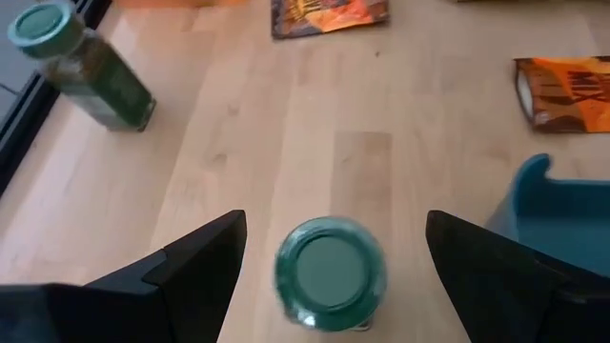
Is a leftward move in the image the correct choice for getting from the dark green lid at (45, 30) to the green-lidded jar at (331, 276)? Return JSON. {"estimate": "no"}
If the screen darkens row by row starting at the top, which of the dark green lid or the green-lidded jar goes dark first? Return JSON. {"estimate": "the dark green lid"}
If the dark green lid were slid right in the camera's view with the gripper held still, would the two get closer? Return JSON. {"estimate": "yes"}
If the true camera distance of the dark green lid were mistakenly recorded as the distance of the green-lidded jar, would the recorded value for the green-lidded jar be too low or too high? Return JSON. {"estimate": "too high"}
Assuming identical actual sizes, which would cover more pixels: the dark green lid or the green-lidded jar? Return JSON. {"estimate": "the green-lidded jar"}
